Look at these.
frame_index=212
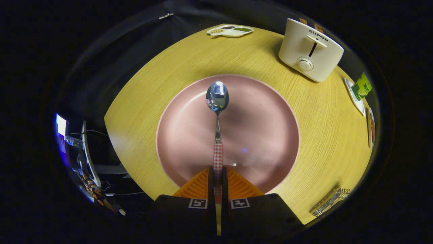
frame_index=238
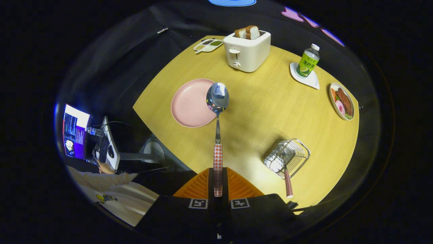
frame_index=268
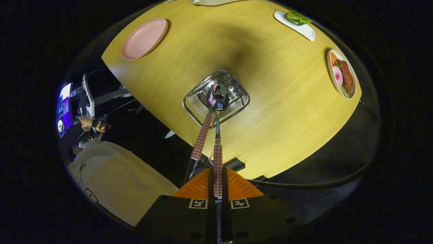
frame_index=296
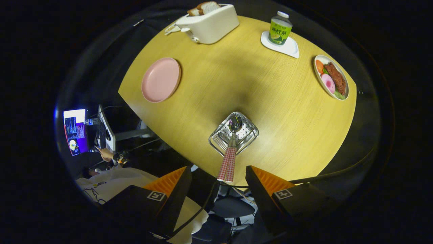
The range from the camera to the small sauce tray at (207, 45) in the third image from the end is 490 millimetres.
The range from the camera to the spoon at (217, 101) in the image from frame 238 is 178 millimetres.
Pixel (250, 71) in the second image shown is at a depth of 361 millimetres.
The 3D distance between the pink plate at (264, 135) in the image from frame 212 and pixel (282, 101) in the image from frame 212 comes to 67 millimetres.
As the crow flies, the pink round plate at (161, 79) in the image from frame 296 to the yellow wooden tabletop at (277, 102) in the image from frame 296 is 422 millimetres.
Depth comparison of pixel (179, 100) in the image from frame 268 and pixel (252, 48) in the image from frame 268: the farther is pixel (179, 100) in the image from frame 268.
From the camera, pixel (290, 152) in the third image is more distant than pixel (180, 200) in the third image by 243 millimetres.
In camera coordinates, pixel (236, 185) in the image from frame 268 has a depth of 94 millimetres.
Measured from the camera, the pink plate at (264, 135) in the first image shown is 150 millimetres away.
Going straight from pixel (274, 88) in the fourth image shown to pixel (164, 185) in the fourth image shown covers 344 millimetres.
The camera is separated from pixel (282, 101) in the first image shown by 145 millimetres.
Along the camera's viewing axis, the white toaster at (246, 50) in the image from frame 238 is 256 millimetres out.
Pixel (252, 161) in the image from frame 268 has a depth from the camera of 342 millimetres.
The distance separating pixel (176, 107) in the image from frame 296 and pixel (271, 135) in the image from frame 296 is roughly 323 millimetres.
